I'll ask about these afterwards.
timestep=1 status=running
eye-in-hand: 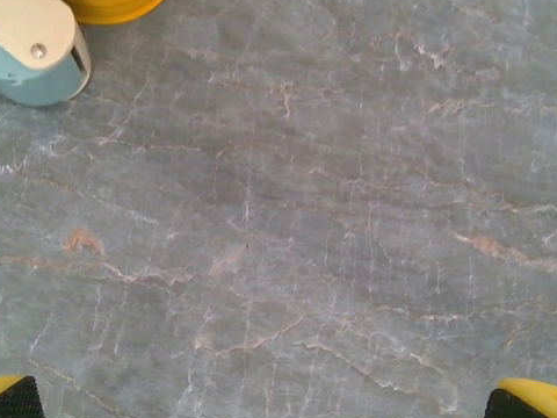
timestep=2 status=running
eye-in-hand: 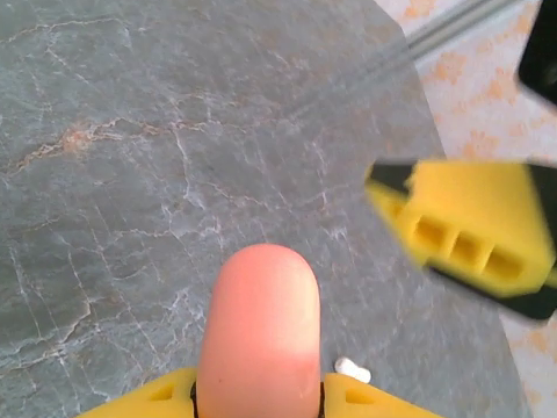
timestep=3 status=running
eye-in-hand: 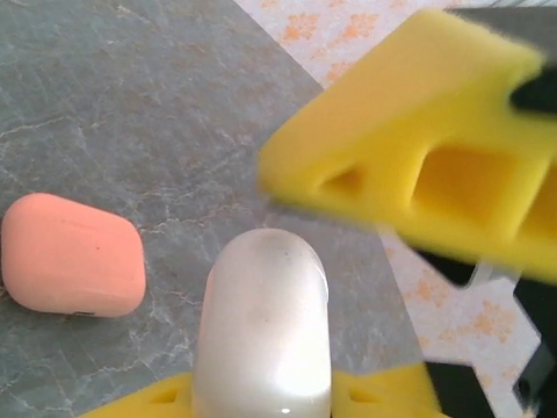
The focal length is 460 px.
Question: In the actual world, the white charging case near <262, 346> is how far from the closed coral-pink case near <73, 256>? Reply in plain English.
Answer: Measured in 3D, the distance from the white charging case near <262, 346> to the closed coral-pink case near <73, 256> is 12.4 centimeters.

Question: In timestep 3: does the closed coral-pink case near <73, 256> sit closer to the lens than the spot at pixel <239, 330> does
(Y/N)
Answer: N.

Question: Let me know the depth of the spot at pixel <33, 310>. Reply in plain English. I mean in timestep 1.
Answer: From where the picture was taken, the spot at pixel <33, 310> is about 21.8 centimeters away.

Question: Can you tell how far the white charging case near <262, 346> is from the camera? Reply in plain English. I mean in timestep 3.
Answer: The white charging case near <262, 346> has a depth from the camera of 6.1 centimeters.

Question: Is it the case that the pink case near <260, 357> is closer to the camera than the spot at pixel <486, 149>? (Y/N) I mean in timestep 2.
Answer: Y.

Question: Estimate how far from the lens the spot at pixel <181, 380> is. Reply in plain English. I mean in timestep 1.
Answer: The depth of the spot at pixel <181, 380> is 23.0 centimeters.

